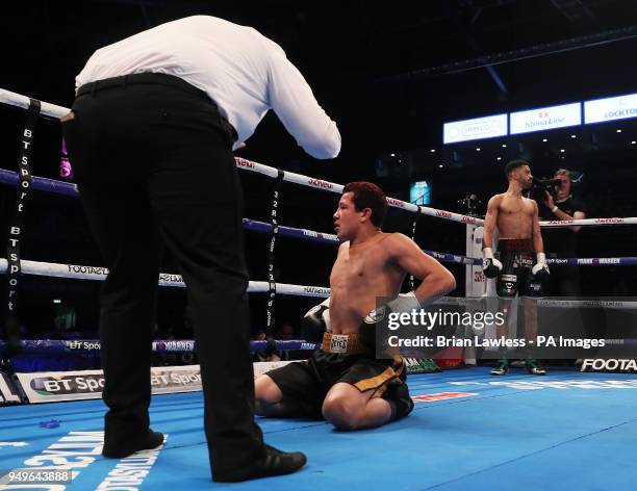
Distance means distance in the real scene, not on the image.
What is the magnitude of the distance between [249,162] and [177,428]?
1698 mm

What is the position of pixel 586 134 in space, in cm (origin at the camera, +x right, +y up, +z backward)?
(601, 249, -1503)

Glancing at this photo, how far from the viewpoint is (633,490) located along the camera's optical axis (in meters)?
1.37

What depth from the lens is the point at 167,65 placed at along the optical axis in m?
1.46

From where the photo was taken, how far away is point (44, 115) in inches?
107

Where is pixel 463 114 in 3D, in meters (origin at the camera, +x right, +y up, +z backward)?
(3.49, 3.14, -16.11)

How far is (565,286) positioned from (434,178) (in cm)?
1161

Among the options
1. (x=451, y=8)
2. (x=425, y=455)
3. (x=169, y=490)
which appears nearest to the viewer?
(x=169, y=490)

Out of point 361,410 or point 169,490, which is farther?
point 361,410

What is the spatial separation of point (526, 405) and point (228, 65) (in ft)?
6.83

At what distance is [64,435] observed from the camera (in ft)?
6.37

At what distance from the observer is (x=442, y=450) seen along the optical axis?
180 centimetres

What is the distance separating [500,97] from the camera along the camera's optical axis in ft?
50.6

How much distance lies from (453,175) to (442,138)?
4.61 ft

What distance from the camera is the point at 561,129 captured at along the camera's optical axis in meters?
14.5

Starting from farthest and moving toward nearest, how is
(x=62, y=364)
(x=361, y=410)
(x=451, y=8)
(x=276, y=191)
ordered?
(x=451, y=8), (x=62, y=364), (x=276, y=191), (x=361, y=410)

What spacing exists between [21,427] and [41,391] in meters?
0.65

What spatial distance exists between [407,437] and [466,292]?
3922 millimetres

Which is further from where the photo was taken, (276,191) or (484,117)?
(484,117)

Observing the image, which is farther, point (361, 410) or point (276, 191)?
point (276, 191)

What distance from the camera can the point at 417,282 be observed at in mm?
5895

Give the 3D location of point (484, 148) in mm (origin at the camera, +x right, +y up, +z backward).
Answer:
(4052, 2375, -16359)

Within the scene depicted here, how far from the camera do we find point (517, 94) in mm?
15148
